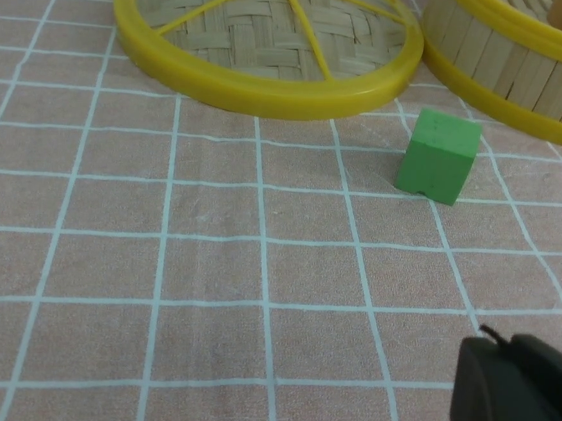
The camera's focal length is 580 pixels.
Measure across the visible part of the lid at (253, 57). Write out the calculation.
Real span ≈ 19.1 cm
Endpoints: (129, 57), (420, 57)
Span in pixels = 420 − 129 = 291 px
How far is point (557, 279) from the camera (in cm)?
28.7
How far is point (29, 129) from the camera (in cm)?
30.8
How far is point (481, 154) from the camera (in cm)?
35.2
